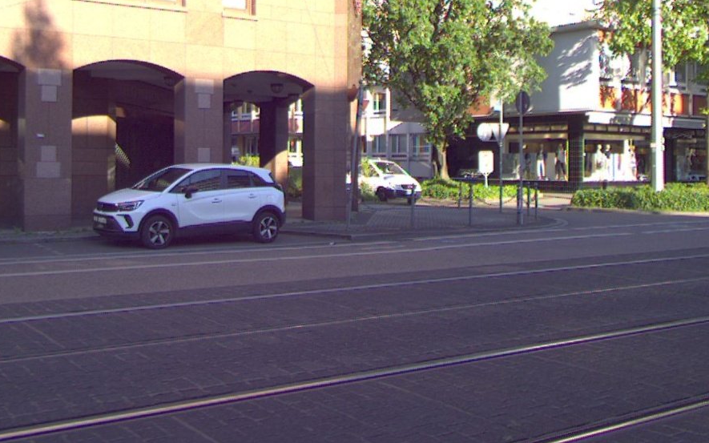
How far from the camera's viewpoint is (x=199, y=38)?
1782 centimetres

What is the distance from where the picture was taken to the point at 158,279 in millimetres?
8514

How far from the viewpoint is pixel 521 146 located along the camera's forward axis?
45.3m

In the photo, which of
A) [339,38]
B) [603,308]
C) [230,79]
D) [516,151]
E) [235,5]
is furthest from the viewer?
[516,151]

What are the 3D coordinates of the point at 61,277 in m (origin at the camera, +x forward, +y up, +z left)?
(9.18, -0.66, 3.52)

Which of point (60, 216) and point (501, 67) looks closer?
point (60, 216)

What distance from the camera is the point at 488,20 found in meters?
41.4

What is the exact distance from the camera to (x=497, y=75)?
36623 millimetres

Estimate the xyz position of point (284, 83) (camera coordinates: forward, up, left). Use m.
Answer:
(24.48, 4.14, 2.21)

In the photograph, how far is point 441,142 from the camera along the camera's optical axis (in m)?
41.7

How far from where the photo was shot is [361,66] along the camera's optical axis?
4627 centimetres

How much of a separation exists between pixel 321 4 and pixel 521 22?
20.7 m

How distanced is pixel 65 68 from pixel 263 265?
8008 millimetres

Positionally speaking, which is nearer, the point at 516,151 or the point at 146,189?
the point at 146,189

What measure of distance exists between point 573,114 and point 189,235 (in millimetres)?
30731

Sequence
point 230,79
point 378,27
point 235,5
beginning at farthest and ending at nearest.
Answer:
point 378,27, point 230,79, point 235,5

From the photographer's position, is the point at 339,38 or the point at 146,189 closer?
the point at 146,189

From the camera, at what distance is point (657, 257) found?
11772 mm

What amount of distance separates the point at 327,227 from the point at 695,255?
785cm

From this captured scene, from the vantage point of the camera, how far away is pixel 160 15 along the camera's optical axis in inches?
678

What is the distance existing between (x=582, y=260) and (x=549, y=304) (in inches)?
140

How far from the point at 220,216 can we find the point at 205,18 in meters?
4.91

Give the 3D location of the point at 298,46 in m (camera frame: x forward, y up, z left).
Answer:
(19.74, 4.26, 1.43)
